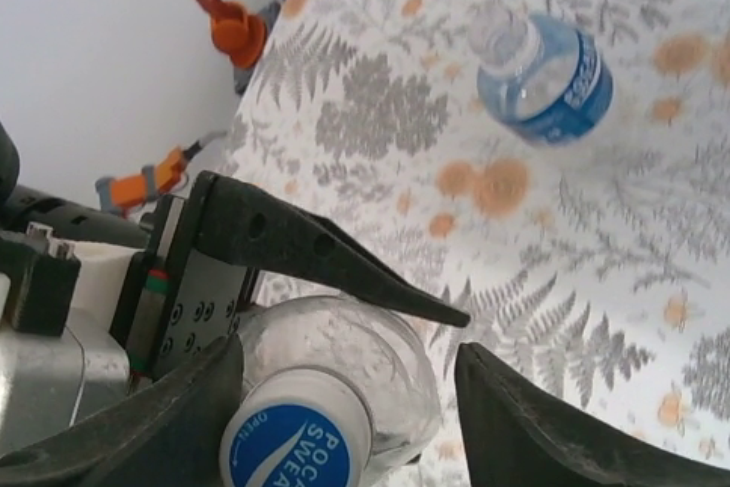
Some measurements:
[request] Taking the blue-labelled bottle at [549, 76] as the reference, is the held bottle at [299, 451] closer or farther from the camera's point of view?
A. farther
B. closer
[reply] B
[request] Must the blue-labelled bottle at [549, 76] go left or right to be in the horizontal centre of the picture?
A. right
B. left
[reply] B
[request] For the held bottle at [299, 451], the stationary target, which direction must the blue-labelled bottle at [549, 76] be moved horizontally in the image?
A. right
B. left
[reply] B
[request] On screen, is the blue-labelled bottle at [549, 76] positioned down or up compared with the held bottle at [299, 451]?
A. down
B. up
[reply] B
